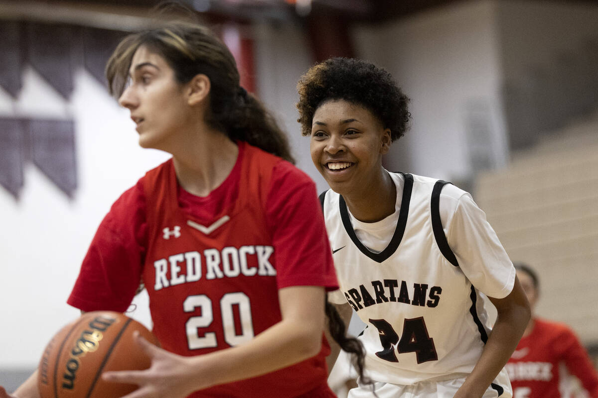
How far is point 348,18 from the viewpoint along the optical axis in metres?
14.2

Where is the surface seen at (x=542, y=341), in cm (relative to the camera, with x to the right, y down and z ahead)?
(150, 88, 479)

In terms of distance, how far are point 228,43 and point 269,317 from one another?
1092 cm

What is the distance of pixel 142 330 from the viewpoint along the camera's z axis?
196 cm

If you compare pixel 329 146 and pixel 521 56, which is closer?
pixel 329 146

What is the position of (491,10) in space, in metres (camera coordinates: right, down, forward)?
(3.33, -3.27, 13.41)

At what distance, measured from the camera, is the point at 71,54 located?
36.6 ft

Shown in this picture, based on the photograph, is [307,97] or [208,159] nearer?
[208,159]

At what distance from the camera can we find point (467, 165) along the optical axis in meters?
12.4

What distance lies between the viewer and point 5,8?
35.6 ft

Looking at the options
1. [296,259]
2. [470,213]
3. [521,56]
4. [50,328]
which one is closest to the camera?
[296,259]

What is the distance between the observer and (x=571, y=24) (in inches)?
566

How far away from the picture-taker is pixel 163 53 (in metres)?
2.15

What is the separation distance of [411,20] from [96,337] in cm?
1365

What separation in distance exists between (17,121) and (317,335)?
9.50 m

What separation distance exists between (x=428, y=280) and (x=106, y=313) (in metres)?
1.16

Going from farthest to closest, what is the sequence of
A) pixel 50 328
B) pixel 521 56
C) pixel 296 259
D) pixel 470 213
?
pixel 521 56, pixel 50 328, pixel 470 213, pixel 296 259

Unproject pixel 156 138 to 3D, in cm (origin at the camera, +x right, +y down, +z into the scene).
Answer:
(-39, -17, 211)

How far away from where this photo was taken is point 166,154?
35.3 ft

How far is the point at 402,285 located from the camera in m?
2.71

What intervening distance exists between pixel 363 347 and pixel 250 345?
0.98m

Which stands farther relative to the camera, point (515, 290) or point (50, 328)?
point (50, 328)

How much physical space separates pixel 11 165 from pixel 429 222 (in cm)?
884
